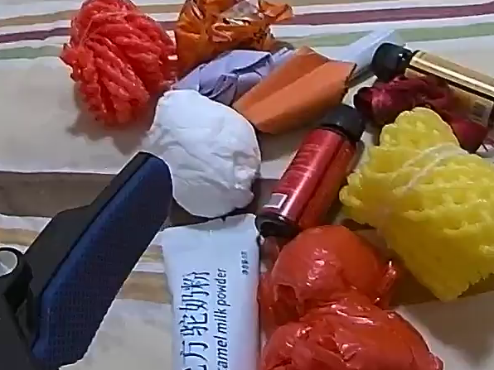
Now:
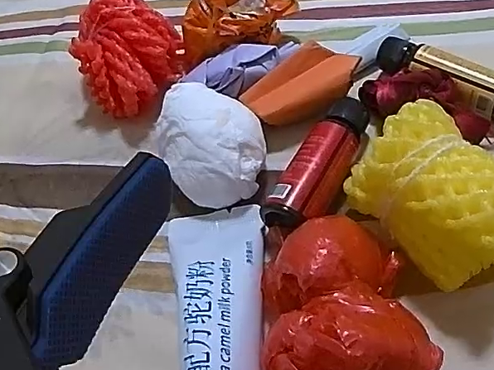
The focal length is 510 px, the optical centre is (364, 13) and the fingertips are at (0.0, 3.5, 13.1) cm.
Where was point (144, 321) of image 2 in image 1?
[138, 330]
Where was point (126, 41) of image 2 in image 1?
[118, 47]
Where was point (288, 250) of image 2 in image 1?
[284, 261]
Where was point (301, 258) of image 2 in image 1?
[297, 269]
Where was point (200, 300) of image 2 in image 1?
[196, 311]
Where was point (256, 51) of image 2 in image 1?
[250, 58]
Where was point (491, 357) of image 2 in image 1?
[490, 366]
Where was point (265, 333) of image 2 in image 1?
[262, 345]
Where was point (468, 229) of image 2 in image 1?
[467, 239]
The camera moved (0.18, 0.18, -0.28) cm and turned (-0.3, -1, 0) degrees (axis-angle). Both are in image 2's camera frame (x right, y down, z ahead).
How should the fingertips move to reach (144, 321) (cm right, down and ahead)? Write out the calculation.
In image 1: (138, 330)
Lens distortion: too large to triangulate
Depth by eye ≈ 15.7 cm
Right of the camera ≈ -8.5 cm
Down from the camera ≈ 11.9 cm
Offset = (right, down, depth) - fingertips = (-8.5, 11.9, 15.7) - (0.0, 3.5, 13.1) = (-8.5, 8.4, 2.6) cm
Would closing now pinch that exact spot? no
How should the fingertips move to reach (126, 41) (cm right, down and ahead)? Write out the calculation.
In image 1: (118, 47)
Lens distortion: too large to triangulate
Depth by eye ≈ 24.5 cm
Right of the camera ≈ -12.4 cm
Down from the camera ≈ 1.5 cm
Offset = (right, down, depth) - fingertips = (-12.4, 1.5, 24.5) - (0.0, 3.5, 13.1) = (-12.4, -2.0, 11.4) cm
Would closing now pinch that exact spot? no
